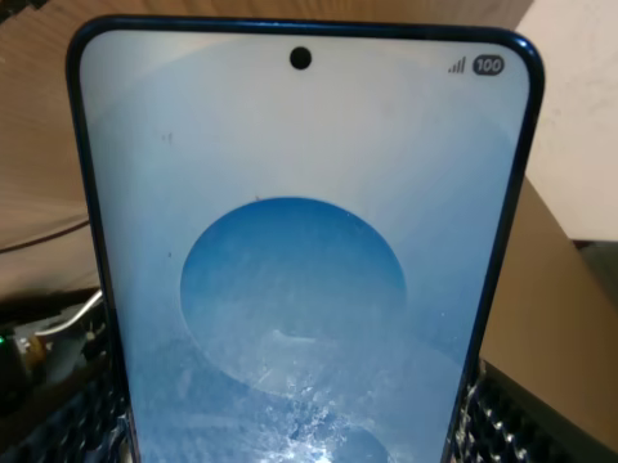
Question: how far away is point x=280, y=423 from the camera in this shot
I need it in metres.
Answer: approx. 0.089 m

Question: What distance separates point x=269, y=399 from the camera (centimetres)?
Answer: approx. 8.7 cm

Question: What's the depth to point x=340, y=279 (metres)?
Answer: approx. 0.077 m

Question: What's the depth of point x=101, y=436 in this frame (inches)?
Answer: approx. 3.2 in

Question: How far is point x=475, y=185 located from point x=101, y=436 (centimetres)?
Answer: approx. 8.5 cm

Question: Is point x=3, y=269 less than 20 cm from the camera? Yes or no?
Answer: no

